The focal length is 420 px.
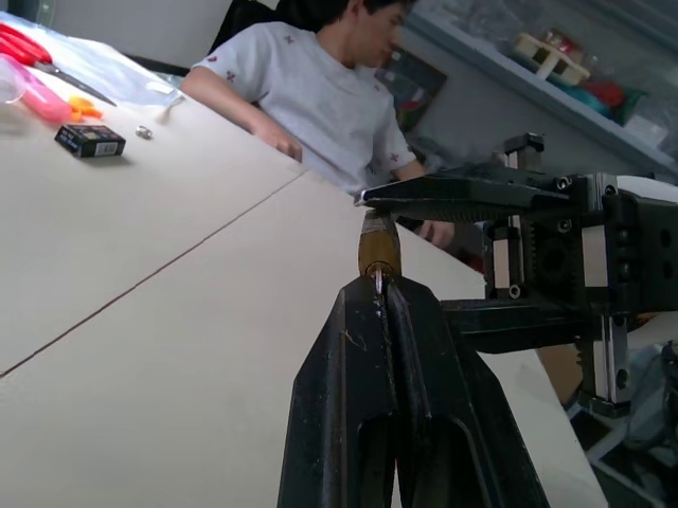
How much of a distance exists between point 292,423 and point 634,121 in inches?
61.80

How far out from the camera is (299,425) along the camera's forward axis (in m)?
0.060

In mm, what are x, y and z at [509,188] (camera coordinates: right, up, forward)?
(51, 20, 126)

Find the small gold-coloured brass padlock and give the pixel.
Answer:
(378, 242)

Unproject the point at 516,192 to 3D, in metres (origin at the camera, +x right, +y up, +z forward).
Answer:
(0.054, 0.019, 0.126)

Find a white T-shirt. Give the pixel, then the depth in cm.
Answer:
[307,96], 91.8 cm

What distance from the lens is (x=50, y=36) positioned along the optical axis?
1.812ft

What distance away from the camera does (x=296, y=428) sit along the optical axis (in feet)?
0.197

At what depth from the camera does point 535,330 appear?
125 mm

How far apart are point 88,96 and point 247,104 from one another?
357mm

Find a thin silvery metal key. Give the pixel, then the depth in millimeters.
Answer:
[378, 279], 98 millimeters

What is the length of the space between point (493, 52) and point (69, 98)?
3.910ft

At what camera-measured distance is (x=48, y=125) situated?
372 millimetres

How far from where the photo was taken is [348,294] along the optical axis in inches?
3.34

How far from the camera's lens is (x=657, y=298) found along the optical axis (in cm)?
12.5

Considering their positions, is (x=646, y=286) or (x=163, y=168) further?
(x=163, y=168)

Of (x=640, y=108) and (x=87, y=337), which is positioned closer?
(x=87, y=337)

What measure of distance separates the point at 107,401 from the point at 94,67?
1.703ft

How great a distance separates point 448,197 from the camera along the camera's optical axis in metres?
0.115

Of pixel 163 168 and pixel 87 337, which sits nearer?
pixel 87 337
